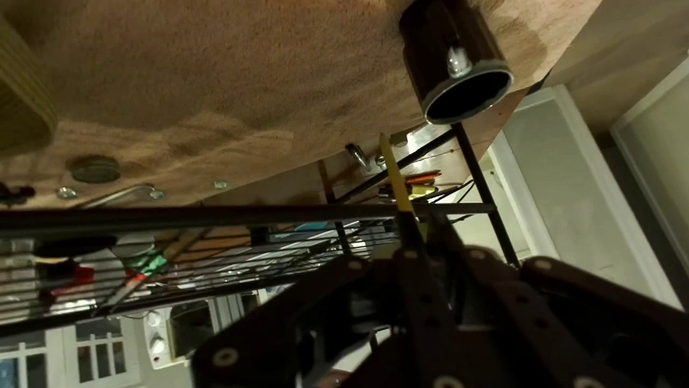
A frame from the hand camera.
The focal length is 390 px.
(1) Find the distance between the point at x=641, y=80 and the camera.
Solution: 254.9 cm
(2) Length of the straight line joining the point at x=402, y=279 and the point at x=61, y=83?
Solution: 30.9 cm
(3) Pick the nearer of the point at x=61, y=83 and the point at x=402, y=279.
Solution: The point at x=402, y=279
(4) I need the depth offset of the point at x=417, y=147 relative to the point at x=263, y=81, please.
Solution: 25.5 cm
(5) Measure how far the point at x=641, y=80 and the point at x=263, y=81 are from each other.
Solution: 302.1 cm
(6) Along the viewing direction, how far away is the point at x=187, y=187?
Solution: 51.4 cm
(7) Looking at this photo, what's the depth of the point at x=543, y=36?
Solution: 41.7 cm
